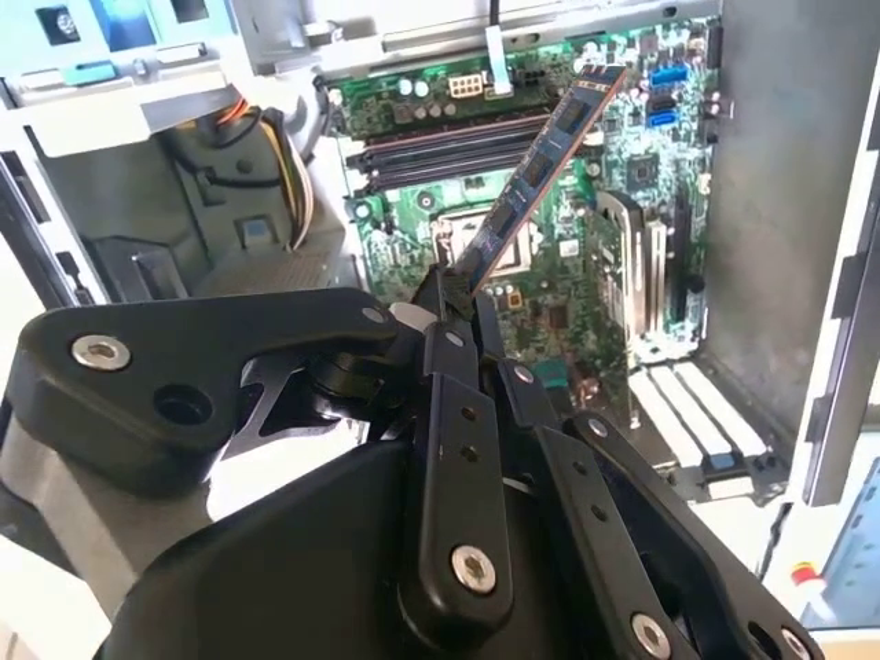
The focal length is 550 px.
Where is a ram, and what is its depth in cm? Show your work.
Pixel: (543, 157)
Opposite edges: (465, 273), (609, 66)
Apparent size = √((609 - 465)² + (273 - 66)²) = 252 px
Physical size ≈ 6.7 cm
Distance from the camera = focal length · physical size / apparent size = 550 · 6.7 / 252 = 14.6 cm
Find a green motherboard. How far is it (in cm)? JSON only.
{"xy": [580, 217], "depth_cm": 37.8}
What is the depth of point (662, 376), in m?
0.430
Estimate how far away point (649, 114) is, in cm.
34.2
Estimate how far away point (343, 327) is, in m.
0.104
